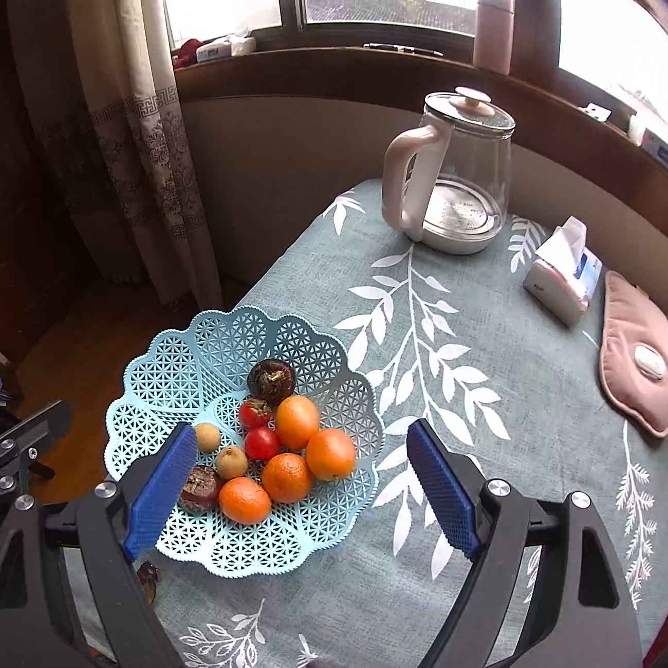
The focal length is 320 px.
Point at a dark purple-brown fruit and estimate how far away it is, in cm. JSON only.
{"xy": [272, 381], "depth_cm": 26.0}
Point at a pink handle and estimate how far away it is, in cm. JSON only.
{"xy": [414, 140], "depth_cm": 25.6}
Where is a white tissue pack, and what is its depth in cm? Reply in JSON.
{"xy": [562, 277], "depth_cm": 27.8}
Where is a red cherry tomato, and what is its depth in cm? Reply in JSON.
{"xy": [263, 444], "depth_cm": 23.9}
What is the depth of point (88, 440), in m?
1.00
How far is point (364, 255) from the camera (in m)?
0.37
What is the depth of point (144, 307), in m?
1.33
